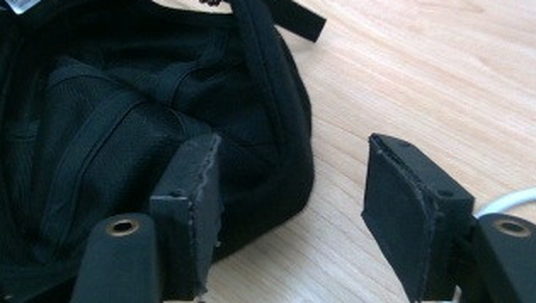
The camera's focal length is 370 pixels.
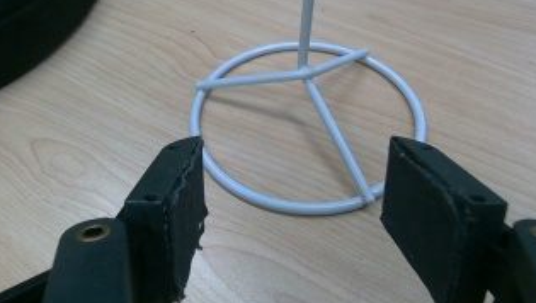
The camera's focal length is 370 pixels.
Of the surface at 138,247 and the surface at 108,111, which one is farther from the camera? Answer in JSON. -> {"result": "surface at 108,111"}
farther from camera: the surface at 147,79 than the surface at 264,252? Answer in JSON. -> {"result": true}
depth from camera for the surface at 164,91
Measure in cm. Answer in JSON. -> {"result_cm": 23.8}
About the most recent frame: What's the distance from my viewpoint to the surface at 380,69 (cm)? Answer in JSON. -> {"result_cm": 24.2}
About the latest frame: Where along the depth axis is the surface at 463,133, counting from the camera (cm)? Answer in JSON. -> {"result_cm": 21.1}
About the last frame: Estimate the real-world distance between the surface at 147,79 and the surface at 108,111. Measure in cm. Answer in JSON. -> {"result_cm": 3.5}
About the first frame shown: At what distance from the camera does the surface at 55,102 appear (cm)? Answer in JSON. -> {"result_cm": 17.2}
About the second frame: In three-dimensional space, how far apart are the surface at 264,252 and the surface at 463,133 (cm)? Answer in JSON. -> {"result_cm": 13.3}
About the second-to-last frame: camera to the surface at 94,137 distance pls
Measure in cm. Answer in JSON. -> {"result_cm": 15.8}
